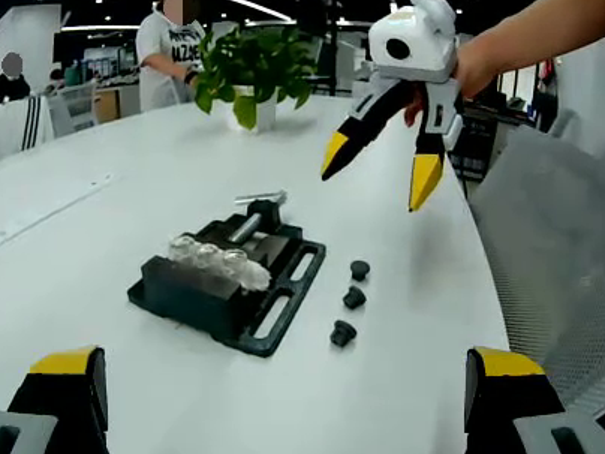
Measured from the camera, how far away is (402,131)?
1.030m

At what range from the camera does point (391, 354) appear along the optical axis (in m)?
0.220

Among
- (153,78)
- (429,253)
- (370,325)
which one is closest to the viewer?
(370,325)

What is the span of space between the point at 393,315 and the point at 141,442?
0.216 m

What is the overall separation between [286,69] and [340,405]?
73.8 centimetres

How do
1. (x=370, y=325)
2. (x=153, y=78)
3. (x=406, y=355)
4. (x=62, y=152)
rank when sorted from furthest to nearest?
(x=153, y=78) > (x=62, y=152) > (x=370, y=325) > (x=406, y=355)

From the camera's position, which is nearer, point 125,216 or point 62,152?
point 125,216

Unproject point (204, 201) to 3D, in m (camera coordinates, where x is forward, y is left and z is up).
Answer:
(0.437, 0.140, 0.036)

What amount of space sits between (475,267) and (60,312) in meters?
0.433

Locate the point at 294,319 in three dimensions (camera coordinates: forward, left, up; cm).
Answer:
(24.9, 0.6, -7.5)

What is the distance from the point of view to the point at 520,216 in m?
0.328

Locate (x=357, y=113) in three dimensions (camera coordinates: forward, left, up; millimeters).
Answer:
(289, -54, 109)

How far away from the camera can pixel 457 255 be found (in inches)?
13.74

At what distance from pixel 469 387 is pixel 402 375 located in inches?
4.87

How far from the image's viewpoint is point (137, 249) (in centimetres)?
31.9

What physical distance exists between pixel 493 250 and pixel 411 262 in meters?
0.123

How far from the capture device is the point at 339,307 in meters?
0.265

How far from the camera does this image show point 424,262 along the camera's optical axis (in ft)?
1.090

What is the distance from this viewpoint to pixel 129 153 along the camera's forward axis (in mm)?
644

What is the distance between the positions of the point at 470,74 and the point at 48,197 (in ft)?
2.096

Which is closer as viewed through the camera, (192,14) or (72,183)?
(72,183)

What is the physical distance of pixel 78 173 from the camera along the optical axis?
0.523 metres

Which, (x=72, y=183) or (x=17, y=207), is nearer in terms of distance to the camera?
(x=17, y=207)
